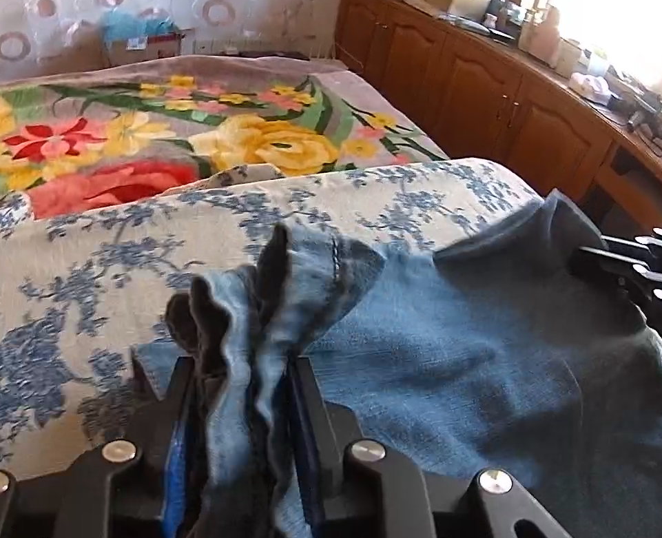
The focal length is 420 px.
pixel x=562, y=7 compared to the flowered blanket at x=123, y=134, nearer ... the flowered blanket at x=123, y=134
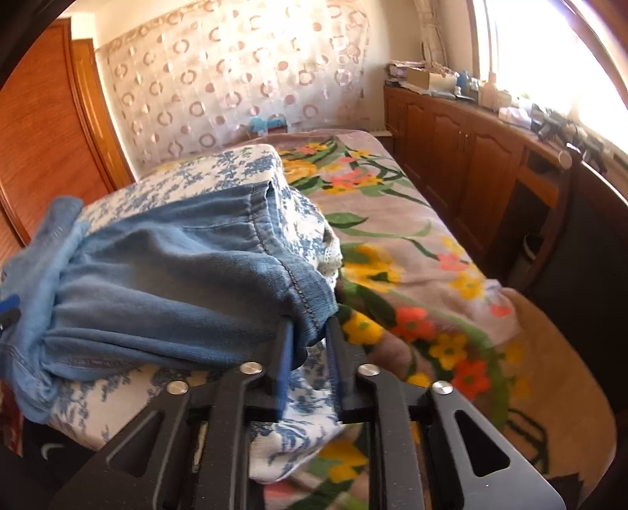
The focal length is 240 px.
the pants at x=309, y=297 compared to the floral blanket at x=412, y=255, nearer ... the pants
